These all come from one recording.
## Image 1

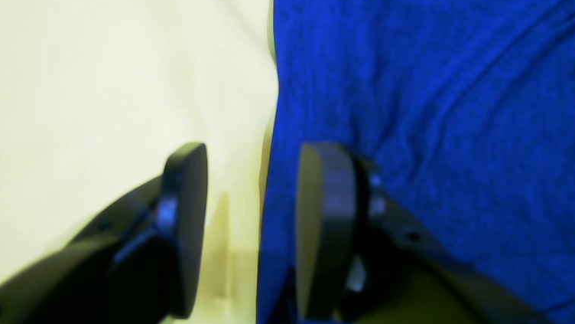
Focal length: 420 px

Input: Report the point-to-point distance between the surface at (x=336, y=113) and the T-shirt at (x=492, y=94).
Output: 106 millimeters.
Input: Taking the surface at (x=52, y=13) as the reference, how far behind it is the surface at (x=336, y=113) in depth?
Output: 49 millimeters.
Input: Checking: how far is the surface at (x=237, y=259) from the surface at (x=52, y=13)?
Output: 121 millimeters.
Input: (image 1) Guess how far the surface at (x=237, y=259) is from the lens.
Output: 179 millimeters.
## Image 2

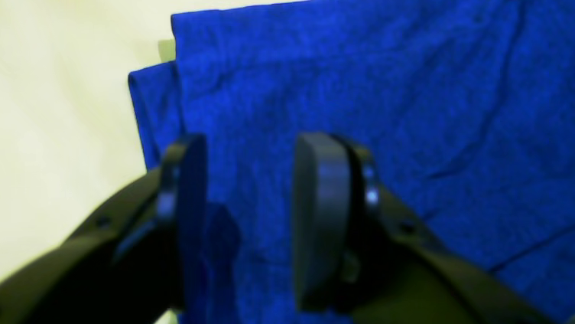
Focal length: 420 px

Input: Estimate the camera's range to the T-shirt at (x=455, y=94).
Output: 216 millimeters.
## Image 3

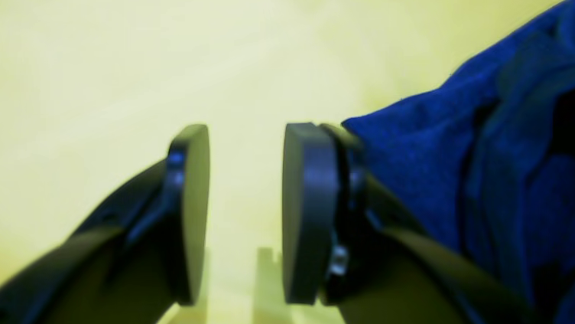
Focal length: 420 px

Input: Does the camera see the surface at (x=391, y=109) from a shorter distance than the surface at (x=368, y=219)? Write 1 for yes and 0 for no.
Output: 0
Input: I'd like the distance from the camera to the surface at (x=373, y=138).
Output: 199 millimeters.
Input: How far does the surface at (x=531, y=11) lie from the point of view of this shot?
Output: 234 millimeters.
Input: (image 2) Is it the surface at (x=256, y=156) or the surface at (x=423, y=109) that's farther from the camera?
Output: The surface at (x=423, y=109).
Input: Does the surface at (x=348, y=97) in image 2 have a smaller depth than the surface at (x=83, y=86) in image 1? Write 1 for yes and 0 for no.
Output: 0
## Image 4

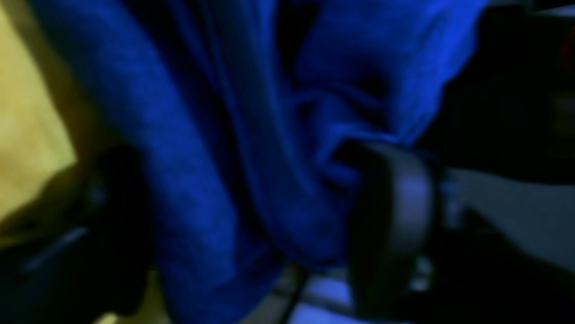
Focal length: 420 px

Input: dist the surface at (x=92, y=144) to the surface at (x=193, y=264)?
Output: 35 millimeters.
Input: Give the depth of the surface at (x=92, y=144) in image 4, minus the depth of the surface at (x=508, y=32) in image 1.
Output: -167 millimeters.
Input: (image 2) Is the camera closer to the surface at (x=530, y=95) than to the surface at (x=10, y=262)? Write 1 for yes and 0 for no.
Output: 0
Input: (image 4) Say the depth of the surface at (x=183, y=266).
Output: 91 millimeters.
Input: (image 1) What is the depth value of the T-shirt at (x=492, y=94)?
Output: 247 millimeters.
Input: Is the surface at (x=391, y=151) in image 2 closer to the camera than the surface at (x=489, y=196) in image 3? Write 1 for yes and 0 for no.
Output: 0
